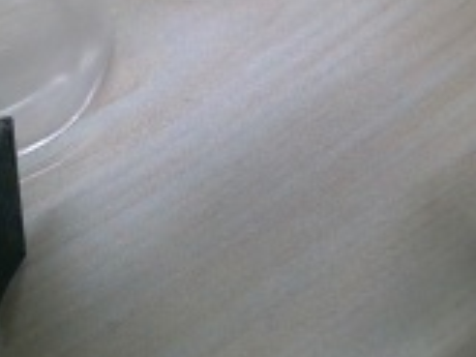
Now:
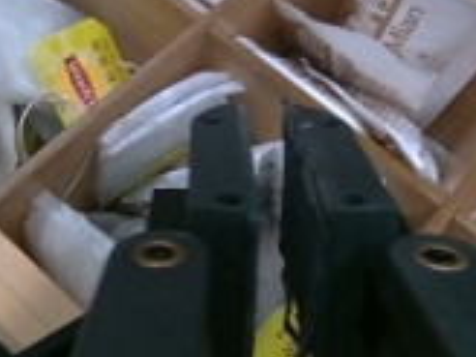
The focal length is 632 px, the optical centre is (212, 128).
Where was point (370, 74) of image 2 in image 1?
out of view
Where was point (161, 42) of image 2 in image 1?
out of view
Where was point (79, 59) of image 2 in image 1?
out of view
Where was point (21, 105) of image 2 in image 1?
out of view
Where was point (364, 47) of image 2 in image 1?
out of view
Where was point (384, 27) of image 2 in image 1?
out of view
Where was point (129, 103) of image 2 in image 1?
out of view
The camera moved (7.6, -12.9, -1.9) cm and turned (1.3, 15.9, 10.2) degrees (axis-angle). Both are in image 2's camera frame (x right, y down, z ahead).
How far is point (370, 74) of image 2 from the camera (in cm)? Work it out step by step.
In image 1: out of view, so can't triangulate
Estimated depth ~ 17.3 cm
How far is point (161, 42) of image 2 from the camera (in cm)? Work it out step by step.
In image 1: out of view, so can't triangulate
Estimated depth ~ 16.8 cm
